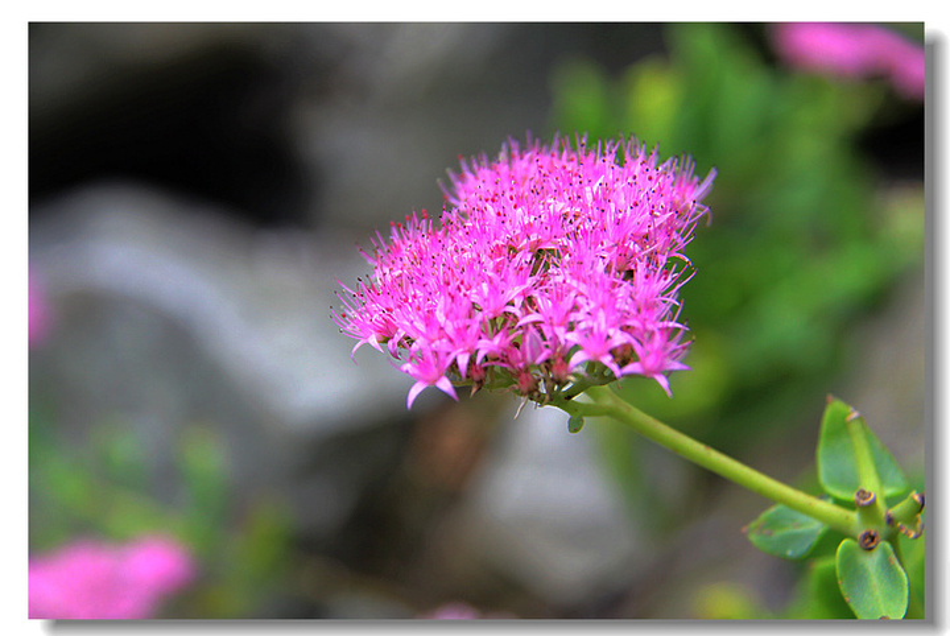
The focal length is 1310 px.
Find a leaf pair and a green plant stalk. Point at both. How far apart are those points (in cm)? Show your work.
Leaf pair: at (845, 482), depth ≈ 25.3 cm
Green plant stalk: at (710, 458), depth ≈ 23.7 cm
Offset in the image plane ≈ 2.9 cm
Depth offset = 25.3 − 23.7 = 1.6 cm
Total distance = √(offset in the image plane² + depth offset²) = √(2.9² + 1.6²) = 3.3 cm
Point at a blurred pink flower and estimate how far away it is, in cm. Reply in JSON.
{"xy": [107, 579], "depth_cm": 36.9}
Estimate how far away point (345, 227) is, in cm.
52.3
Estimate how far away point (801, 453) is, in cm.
42.8
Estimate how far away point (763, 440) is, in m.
0.440
